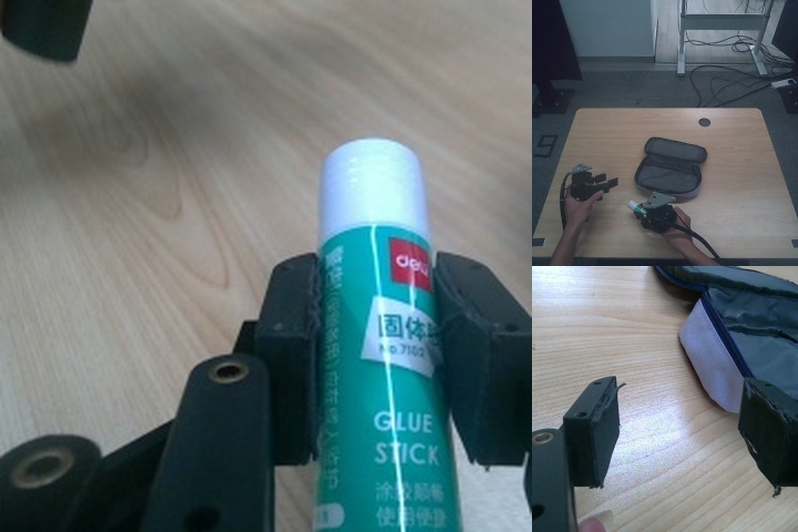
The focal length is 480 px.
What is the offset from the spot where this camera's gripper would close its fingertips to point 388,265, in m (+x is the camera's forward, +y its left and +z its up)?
(-0.020, 0.002, 0.007)

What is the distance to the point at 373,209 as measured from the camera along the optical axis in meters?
0.10

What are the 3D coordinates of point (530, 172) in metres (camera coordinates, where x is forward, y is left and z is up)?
(0.169, -0.100, 0.036)

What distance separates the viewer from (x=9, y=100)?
0.26 metres

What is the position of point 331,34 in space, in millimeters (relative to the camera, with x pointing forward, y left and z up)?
(248, -34, 121)

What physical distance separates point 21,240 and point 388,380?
164 millimetres

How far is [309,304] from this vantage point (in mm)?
82

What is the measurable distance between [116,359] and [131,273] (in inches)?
1.29

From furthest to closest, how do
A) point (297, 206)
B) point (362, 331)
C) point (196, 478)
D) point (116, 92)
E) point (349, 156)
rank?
point (116, 92) > point (297, 206) > point (349, 156) > point (362, 331) > point (196, 478)

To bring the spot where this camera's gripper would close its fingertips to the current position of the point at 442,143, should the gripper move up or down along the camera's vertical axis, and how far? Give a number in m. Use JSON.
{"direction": "up", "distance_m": 0.056}

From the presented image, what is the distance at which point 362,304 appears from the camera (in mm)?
86

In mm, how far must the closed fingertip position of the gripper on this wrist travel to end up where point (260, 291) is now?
57

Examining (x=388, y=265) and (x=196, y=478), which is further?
(x=388, y=265)

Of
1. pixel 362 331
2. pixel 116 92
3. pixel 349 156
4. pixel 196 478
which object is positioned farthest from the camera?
pixel 116 92

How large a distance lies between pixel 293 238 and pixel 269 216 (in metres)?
0.01

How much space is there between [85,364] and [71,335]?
1.3 centimetres

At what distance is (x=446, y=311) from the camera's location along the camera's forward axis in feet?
0.27

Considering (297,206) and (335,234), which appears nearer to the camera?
(335,234)

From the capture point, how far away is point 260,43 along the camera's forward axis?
25.3cm

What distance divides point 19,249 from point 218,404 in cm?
15.5

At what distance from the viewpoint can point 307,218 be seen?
0.17 meters

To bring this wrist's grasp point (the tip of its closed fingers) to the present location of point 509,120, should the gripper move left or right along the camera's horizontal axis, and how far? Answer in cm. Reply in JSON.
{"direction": "right", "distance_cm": 7.5}

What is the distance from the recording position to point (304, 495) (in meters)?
0.12

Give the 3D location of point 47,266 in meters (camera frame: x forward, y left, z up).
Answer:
(0.184, 0.076, 0.000)

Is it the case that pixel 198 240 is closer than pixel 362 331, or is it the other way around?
pixel 362 331

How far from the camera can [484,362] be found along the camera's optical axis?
0.07 metres

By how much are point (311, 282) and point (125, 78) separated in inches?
8.05
